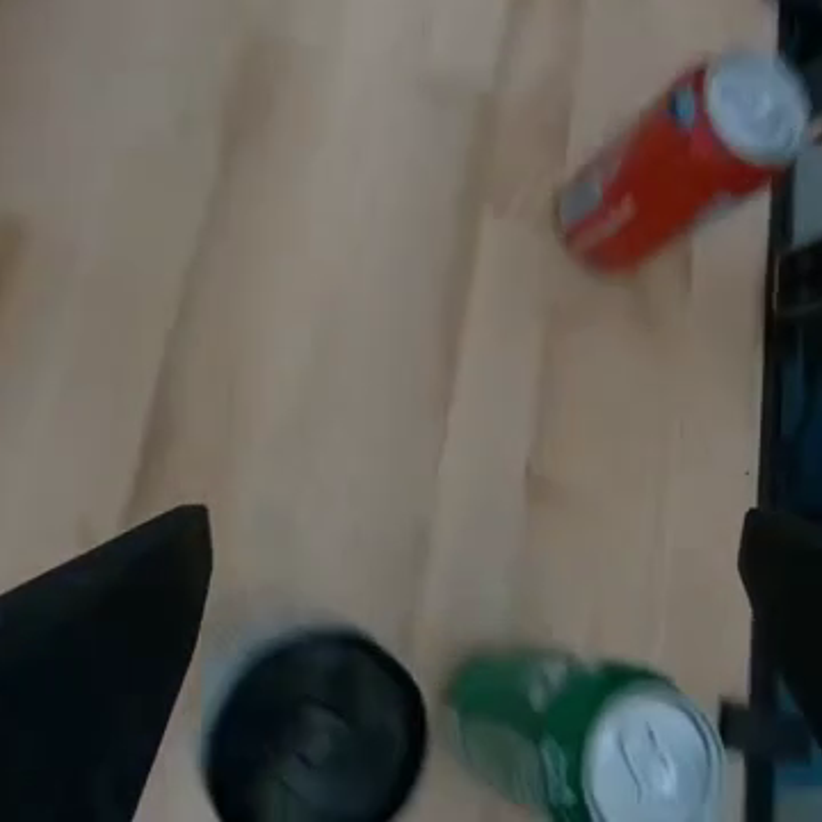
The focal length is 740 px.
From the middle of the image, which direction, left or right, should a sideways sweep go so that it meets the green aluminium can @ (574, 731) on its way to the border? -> right
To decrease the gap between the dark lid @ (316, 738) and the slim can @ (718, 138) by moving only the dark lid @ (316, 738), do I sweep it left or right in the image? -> right
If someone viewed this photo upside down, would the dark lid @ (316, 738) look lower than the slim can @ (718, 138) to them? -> no
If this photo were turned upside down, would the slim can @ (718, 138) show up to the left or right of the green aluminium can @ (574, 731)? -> left
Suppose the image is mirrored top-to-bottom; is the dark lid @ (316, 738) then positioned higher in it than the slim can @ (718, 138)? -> yes
